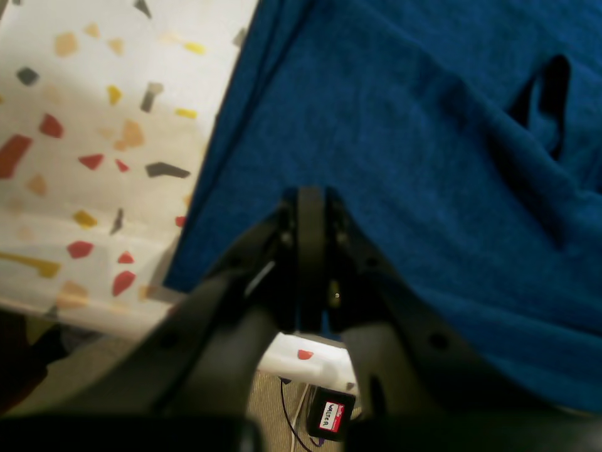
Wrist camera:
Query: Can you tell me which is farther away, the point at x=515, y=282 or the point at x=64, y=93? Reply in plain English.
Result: The point at x=515, y=282 is further away.
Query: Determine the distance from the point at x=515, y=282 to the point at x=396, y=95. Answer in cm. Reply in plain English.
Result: They're about 12.2 centimetres apart.
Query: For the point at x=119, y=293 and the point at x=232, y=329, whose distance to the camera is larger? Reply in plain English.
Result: Looks like the point at x=119, y=293.
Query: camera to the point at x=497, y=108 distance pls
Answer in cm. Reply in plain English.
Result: Somewhere near 17.0 centimetres.
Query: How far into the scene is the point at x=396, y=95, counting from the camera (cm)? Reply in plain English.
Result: The point at x=396, y=95 sits about 17.3 centimetres away.
